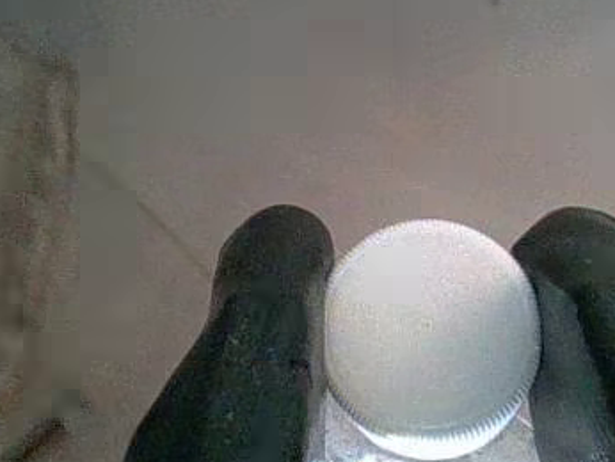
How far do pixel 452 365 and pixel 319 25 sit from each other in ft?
2.001

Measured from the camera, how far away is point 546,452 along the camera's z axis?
0.087 m

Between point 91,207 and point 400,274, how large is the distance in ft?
2.399

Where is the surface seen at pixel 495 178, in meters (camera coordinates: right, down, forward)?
(0.160, -0.045, 0.605)

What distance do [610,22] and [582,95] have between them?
62 millimetres

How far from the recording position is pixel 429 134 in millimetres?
623

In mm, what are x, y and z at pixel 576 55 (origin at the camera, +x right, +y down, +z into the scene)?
(222, -144, 576)

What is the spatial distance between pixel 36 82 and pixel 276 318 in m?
0.803

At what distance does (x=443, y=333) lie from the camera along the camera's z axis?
0.086m

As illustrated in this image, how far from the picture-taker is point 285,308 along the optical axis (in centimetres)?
8.0

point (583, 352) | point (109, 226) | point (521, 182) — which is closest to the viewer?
point (583, 352)

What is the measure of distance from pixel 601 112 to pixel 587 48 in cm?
5.4

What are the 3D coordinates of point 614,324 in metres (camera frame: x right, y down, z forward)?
(0.031, 0.009, 0.071)

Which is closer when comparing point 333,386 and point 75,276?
point 333,386

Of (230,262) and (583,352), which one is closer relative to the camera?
(583,352)

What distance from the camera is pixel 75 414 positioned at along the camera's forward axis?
2.597 feet

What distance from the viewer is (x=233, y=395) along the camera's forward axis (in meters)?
0.065

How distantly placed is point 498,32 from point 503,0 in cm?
2.7

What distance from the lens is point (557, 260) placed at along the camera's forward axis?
0.086 meters

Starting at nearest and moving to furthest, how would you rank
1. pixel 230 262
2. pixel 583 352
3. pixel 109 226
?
pixel 583 352 → pixel 230 262 → pixel 109 226

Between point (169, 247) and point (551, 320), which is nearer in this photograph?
point (551, 320)

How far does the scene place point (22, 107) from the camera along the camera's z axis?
0.800 meters

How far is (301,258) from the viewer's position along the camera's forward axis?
0.091m
